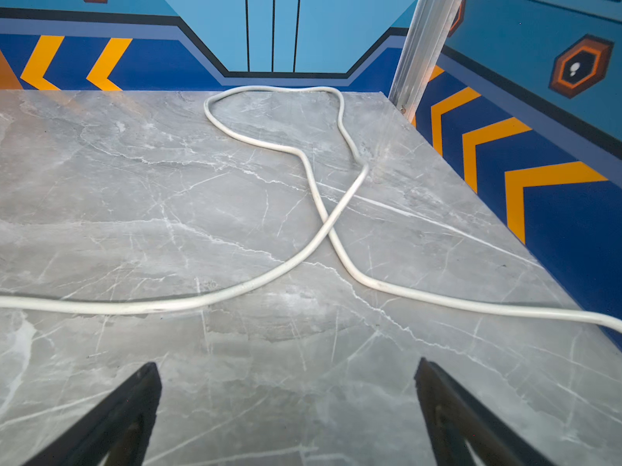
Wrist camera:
**Question:** depth of the surface at (x=443, y=48)
(A) 0.578 metres (B) 0.196 metres (C) 0.281 metres (D) 0.403 metres
**Answer:** D

**Question:** For this image, is the surface at (x=544, y=226) less than 0.2 metres away from the camera?
(A) Yes (B) No
**Answer:** B

**Question:** Quick one: depth of the surface at (x=69, y=169)?
(A) 0.232 metres (B) 0.499 metres
**Answer:** A

**Question:** Looking at this photo, would you say the surface at (x=372, y=20) is nearer to the camera than the surface at (x=104, y=49)?
(A) Yes (B) No
**Answer:** B

**Question:** Need depth of the surface at (x=106, y=213) from the camera.
(A) 0.116 metres (B) 0.206 metres
**Answer:** B

**Question:** What's the distance from my viewpoint to the surface at (x=94, y=53)?
(A) 0.471 metres (B) 0.235 metres (C) 0.666 metres (D) 0.333 metres
**Answer:** D

**Question:** Please compute the straight-line distance between the surface at (x=94, y=53) and the surface at (x=372, y=20).
(A) 0.404 metres (B) 0.722 metres
**Answer:** A

